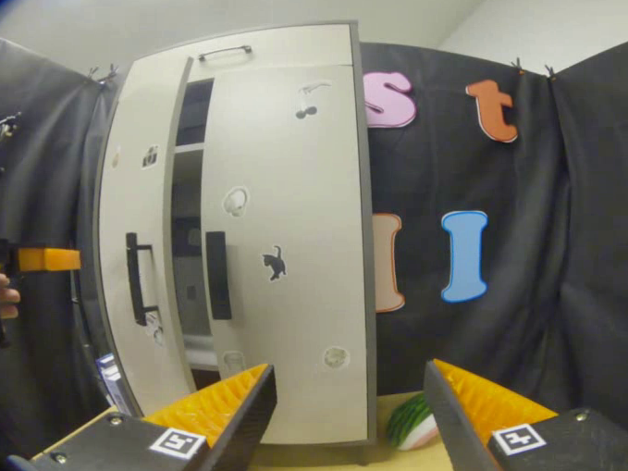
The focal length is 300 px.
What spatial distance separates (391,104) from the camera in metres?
0.80

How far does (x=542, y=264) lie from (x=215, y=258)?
97.3 cm

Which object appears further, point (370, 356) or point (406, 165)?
point (406, 165)

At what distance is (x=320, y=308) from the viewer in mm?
450

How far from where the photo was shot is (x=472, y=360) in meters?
0.81

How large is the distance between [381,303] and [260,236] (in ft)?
1.68

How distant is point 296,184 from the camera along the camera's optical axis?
1.475 ft

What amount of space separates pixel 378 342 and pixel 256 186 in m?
0.65

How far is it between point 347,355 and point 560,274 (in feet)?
2.82

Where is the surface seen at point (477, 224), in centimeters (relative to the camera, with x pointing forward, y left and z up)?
(79.3, -49.0, 4.1)

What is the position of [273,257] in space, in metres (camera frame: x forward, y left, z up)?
(0.449, 0.063, -0.038)

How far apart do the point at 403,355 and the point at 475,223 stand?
51.7 cm

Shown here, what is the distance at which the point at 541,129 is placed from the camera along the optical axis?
764 millimetres

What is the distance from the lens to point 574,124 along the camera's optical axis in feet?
2.23

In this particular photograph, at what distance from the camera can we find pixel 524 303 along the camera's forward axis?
784 millimetres

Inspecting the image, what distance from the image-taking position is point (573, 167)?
0.71 metres

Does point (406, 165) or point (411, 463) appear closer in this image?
point (411, 463)

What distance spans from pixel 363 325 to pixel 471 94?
894mm

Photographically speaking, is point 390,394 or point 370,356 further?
point 390,394

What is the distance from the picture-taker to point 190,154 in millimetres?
542

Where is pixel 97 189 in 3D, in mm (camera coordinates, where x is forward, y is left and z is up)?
(453, 418, 102)
